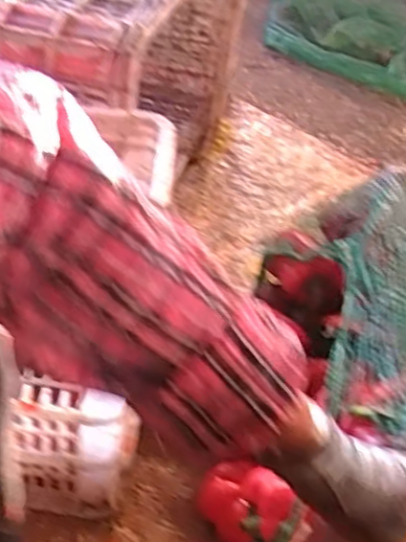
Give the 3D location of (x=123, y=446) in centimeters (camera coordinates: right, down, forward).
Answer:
(-8.1, 17.3, 63.1)

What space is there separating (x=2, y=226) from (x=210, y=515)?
0.50 meters

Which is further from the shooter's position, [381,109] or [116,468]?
[381,109]

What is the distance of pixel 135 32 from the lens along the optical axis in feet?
2.49

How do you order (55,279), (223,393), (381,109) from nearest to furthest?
(55,279) → (223,393) → (381,109)

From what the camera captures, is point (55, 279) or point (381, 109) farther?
point (381, 109)

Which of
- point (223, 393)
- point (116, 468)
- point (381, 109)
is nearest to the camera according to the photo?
point (223, 393)

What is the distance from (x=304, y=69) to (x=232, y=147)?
42.5cm

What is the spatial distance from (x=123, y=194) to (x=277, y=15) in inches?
61.67

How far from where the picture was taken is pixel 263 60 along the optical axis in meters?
1.61

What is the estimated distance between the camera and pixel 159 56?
1327 mm

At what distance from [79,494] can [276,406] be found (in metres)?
0.39

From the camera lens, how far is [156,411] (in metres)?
0.39

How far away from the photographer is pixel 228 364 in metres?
0.37

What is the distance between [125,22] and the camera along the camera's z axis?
766 mm

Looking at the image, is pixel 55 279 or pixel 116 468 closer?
pixel 55 279

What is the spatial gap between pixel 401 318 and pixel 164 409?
0.32 meters

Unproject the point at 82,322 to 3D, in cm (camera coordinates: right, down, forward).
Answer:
(-6.8, 2.9, 35.5)

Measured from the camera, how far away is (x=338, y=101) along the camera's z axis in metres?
1.53

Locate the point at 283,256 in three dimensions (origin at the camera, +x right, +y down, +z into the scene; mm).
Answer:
(98, -20, 834)

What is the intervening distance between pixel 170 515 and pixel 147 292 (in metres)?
0.46

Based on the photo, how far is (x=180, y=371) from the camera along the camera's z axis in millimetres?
363

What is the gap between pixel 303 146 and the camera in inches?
52.90
